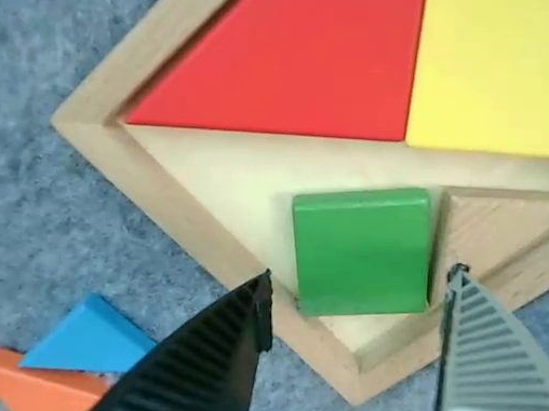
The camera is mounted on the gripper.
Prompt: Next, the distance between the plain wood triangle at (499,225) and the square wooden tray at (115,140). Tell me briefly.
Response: Roughly 101mm.

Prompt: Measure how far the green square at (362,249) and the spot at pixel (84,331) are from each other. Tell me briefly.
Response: Roughly 87mm.

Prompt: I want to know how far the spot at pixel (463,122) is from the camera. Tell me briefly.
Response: 114mm.

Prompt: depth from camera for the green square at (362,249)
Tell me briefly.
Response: 129mm.

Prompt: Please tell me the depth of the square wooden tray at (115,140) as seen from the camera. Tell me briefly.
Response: Depth: 125mm.

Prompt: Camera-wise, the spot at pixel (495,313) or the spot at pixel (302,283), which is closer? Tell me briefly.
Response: The spot at pixel (495,313), I think.

